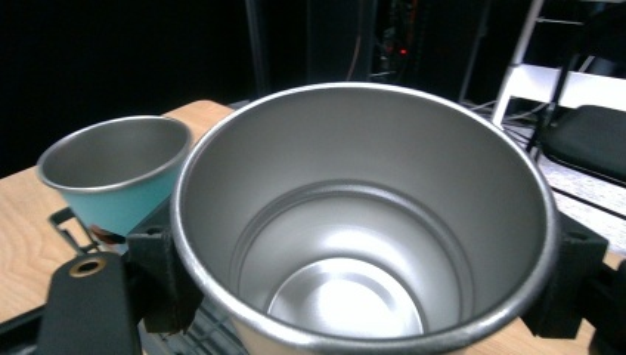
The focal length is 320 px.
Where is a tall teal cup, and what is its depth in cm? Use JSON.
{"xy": [111, 166], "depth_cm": 22.9}
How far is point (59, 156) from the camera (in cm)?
19.7
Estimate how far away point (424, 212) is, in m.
0.111
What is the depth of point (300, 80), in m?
1.527
